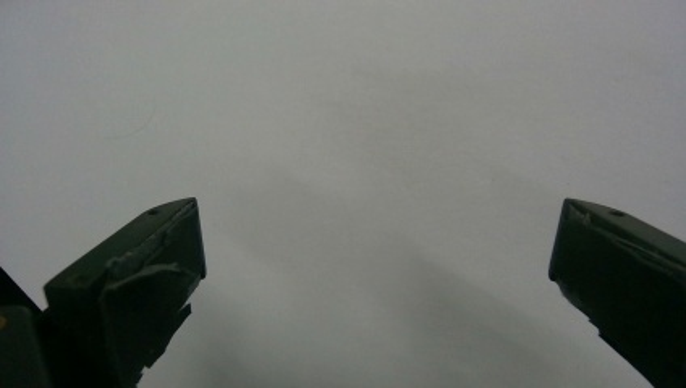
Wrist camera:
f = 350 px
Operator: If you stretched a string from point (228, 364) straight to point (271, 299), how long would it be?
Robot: 2.9cm
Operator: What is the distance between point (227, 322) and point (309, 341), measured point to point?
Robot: approx 3.6cm
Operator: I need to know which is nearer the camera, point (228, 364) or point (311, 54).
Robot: Point (228, 364), by the look of it.
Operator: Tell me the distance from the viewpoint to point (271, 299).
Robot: The camera is 14.7cm from point (271, 299).
